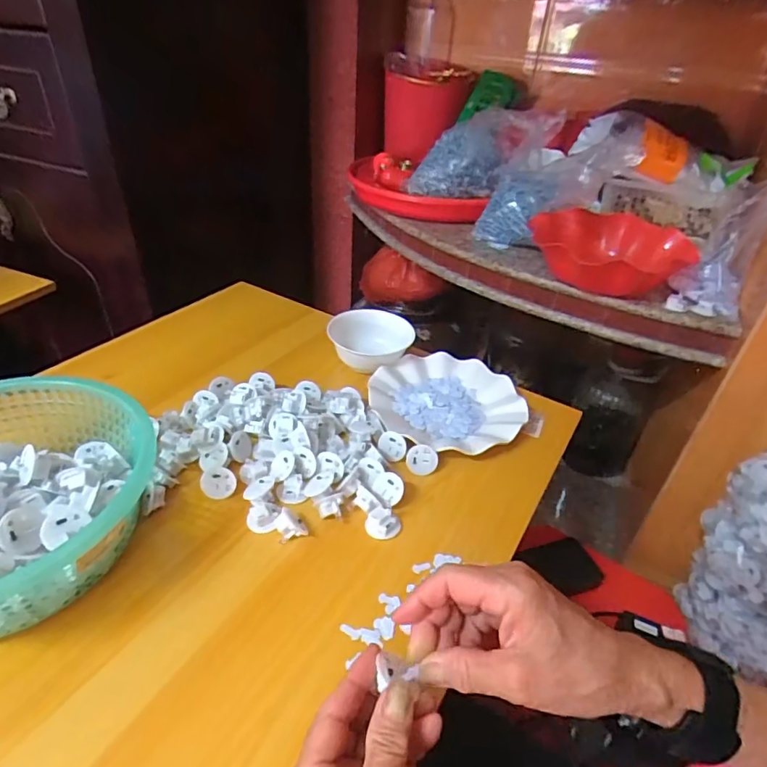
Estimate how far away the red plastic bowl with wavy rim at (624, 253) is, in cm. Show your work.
Opposite edges: (532, 238), (699, 256)
True size ~ 25.1 cm
Apparent size = sqrt((699 - 532)**2 + (256 - 238)**2) = 168 px
Focal length ~ 510 px
Depth = focal length * true size / apparent size = 510 * 25.1 / 168 = 76.2 cm
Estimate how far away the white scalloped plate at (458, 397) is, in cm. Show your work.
Opposite edges: (368, 386), (528, 421)
True size ~ 20.2 cm
Apparent size = sqrt((528 - 368)**2 + (421 - 386)**2) = 164 px
Depth = focal length * true size / apparent size = 510 * 20.2 / 164 = 62.8 cm
